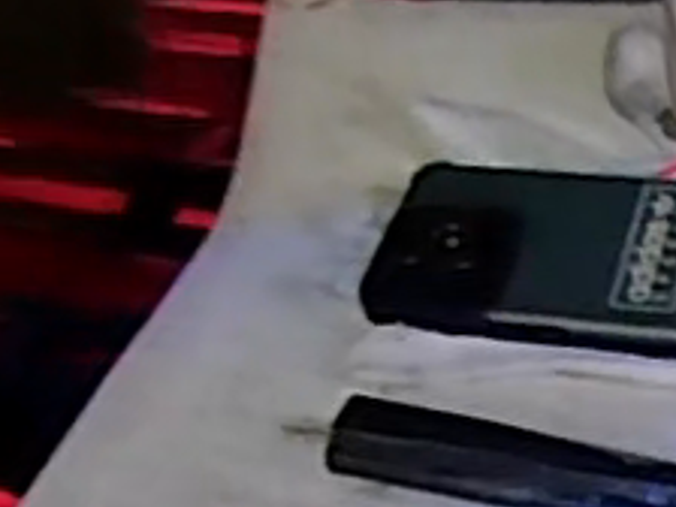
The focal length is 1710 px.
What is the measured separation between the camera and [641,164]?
2.037ft

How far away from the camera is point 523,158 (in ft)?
2.099

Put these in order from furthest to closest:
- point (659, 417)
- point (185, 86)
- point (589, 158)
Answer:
point (185, 86), point (589, 158), point (659, 417)

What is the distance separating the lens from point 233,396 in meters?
0.591

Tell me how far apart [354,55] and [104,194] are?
0.573 feet

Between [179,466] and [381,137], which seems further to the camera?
[381,137]

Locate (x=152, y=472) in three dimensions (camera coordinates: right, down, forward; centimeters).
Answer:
(-5.9, 7.0, 56.1)

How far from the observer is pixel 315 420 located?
1.883 ft

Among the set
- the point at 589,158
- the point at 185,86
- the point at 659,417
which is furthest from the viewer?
the point at 185,86

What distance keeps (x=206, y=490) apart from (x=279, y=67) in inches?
8.10

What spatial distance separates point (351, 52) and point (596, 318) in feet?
0.545

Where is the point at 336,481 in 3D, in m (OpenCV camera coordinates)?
(0.000, 0.072, 0.548)

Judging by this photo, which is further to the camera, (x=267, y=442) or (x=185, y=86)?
(x=185, y=86)

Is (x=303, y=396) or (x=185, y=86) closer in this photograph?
(x=303, y=396)

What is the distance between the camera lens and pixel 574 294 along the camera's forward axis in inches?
22.72

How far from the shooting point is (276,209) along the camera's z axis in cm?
67.3

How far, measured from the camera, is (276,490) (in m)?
0.550

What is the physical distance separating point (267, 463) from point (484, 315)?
0.089 m

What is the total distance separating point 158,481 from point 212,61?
32.7cm

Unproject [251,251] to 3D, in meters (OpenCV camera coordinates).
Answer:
(-0.032, -0.001, 0.651)

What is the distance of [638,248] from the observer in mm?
585

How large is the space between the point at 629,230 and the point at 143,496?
0.617 feet

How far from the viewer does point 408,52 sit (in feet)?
2.191
